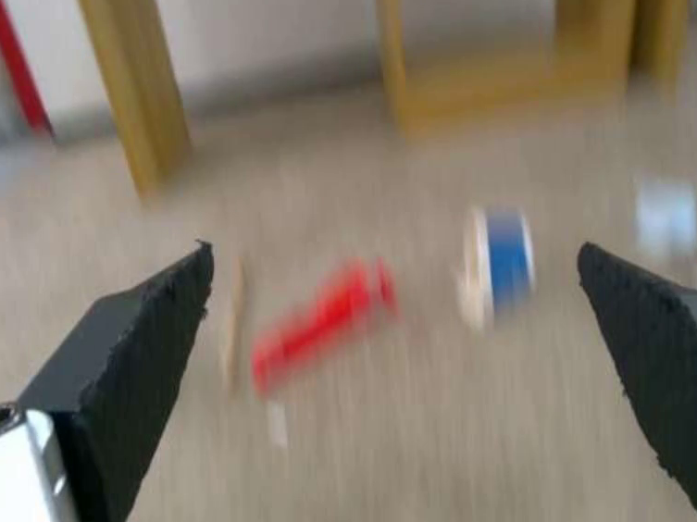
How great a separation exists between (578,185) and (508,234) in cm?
28.2

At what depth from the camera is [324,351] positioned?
615mm

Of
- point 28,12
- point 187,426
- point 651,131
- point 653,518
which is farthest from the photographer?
point 28,12

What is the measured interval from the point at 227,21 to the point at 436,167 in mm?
941

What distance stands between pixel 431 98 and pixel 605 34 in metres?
0.448

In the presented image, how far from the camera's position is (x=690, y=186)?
2.412 feet

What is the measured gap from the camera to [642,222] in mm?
671

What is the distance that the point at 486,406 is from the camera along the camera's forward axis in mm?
496

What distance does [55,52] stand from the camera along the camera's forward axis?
151.9 centimetres

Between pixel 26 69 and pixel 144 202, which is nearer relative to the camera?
pixel 144 202

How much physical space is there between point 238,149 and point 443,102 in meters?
0.620

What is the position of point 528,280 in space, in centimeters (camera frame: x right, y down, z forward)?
(25.8, 2.2, 63.1)

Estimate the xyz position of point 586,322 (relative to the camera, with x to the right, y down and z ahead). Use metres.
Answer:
(0.301, 0.059, 0.555)

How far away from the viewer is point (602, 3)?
1080 millimetres

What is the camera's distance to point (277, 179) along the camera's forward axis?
111.2 centimetres

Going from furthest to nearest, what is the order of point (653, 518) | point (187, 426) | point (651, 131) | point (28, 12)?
point (28, 12) > point (651, 131) > point (187, 426) > point (653, 518)

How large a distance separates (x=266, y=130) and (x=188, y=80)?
376 millimetres

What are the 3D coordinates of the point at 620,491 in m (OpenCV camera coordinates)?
(0.250, 0.159, 0.399)

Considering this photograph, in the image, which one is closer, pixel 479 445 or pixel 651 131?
pixel 479 445

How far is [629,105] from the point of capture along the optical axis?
102.5 centimetres

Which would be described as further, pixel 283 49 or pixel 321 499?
pixel 283 49

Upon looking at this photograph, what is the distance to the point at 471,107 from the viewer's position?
107.7 cm

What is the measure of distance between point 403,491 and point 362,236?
1.433ft
